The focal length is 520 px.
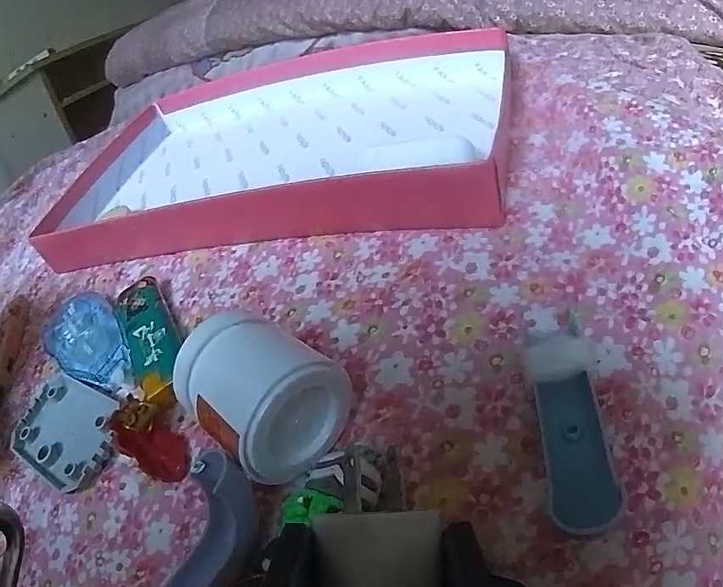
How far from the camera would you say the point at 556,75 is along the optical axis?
265 millimetres

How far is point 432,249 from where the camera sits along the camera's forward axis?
0.671 ft

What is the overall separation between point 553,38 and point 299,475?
54.5 cm

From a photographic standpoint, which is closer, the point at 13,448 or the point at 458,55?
the point at 13,448

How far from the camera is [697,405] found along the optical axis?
0.13m

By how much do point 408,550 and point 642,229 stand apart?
0.482 ft

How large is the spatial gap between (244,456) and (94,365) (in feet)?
0.39

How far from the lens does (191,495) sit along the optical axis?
0.517ft

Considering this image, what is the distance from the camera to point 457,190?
196 mm

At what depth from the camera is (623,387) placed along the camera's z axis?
0.14m

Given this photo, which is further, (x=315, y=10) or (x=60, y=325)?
(x=315, y=10)

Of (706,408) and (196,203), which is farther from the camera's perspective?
(196,203)

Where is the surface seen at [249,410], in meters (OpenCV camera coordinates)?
(-0.029, 0.029, 0.129)

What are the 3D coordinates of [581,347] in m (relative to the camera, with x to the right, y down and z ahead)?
(0.062, 0.013, 0.136)

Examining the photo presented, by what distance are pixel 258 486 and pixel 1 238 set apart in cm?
38.8

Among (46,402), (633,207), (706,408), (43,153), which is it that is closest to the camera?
(706,408)

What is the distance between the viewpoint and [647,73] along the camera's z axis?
31.9cm

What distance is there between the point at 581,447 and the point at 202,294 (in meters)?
0.17

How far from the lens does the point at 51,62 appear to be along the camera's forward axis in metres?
1.27

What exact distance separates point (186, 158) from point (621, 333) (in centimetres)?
30.5

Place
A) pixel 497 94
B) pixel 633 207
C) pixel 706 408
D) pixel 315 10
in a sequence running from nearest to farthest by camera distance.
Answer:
1. pixel 706 408
2. pixel 633 207
3. pixel 497 94
4. pixel 315 10

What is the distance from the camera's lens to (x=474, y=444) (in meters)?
0.14

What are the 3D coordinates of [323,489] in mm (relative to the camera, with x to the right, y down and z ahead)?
(-10, 51, 130)
